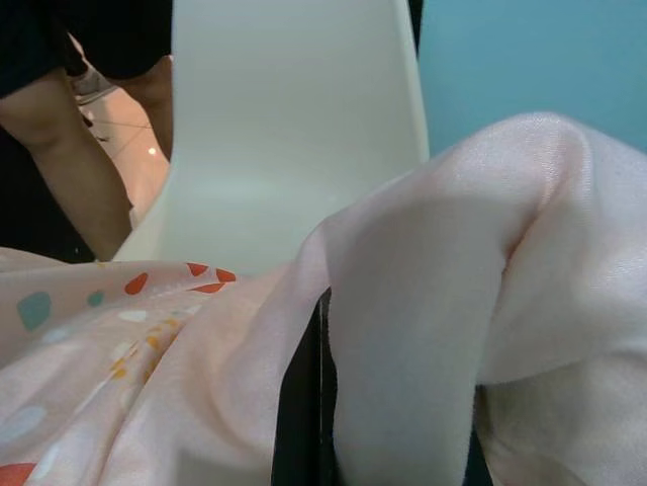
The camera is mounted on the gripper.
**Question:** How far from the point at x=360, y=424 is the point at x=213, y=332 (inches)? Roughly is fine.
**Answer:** Somewhere around 3 inches.

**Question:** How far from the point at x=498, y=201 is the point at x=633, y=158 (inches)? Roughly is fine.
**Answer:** Somewhere around 1 inch.

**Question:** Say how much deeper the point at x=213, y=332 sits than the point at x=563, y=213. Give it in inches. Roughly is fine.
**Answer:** Just about 3 inches.

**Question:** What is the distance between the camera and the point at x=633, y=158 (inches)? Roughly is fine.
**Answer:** Maybe 3 inches.

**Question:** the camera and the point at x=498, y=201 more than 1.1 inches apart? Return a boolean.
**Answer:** True

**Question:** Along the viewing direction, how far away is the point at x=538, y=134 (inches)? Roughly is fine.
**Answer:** The point at x=538, y=134 sits about 3 inches away.

